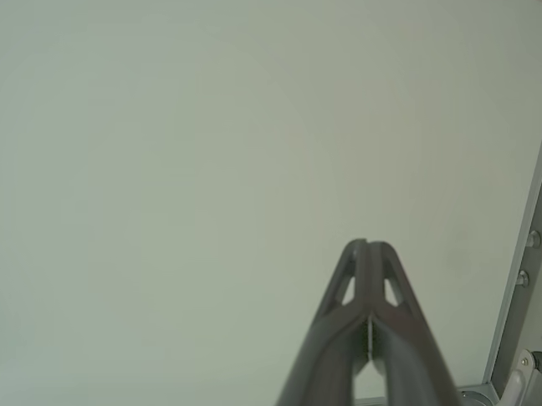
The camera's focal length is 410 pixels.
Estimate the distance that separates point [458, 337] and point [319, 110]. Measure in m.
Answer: About 0.556m.
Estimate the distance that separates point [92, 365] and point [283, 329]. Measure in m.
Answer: About 0.370m.
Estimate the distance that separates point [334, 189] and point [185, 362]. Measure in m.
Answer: About 0.461m.
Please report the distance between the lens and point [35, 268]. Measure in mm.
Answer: About 755mm.
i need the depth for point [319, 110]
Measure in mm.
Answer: About 635mm.
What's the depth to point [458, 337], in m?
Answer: About 0.800m.
